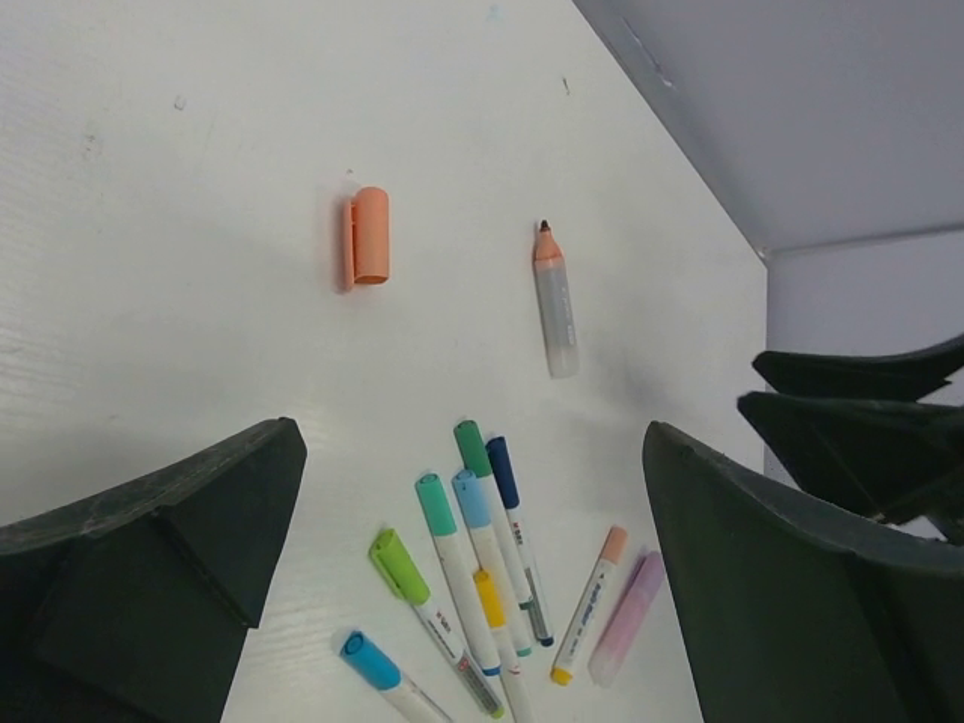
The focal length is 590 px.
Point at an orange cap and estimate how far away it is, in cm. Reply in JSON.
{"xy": [366, 211], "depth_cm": 25.1}
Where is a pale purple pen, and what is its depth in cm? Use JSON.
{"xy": [613, 646], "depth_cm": 43.0}
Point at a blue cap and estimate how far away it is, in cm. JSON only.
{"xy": [359, 651], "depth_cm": 25.2}
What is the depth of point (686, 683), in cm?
55.8
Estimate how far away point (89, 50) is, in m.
0.187
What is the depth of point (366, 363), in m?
0.271
